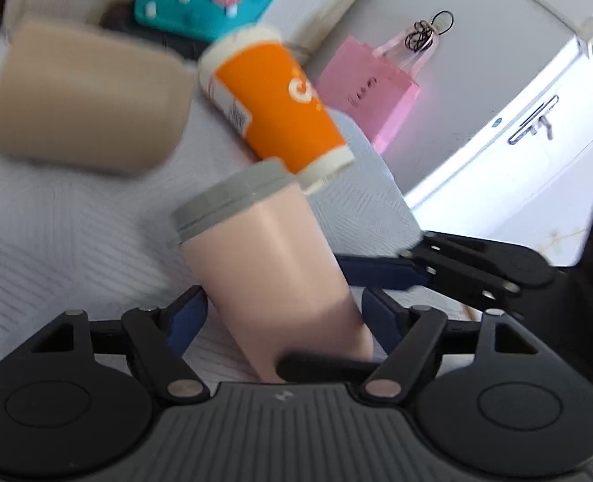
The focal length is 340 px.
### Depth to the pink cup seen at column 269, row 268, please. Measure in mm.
roughly 128 mm

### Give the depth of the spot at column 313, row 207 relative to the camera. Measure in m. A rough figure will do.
roughly 0.28 m

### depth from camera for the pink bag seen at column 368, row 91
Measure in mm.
roughly 878 mm

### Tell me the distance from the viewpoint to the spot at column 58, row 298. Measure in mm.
roughly 124 mm

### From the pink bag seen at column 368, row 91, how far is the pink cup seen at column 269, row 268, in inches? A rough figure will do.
roughly 35 in

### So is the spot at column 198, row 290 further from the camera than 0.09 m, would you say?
yes

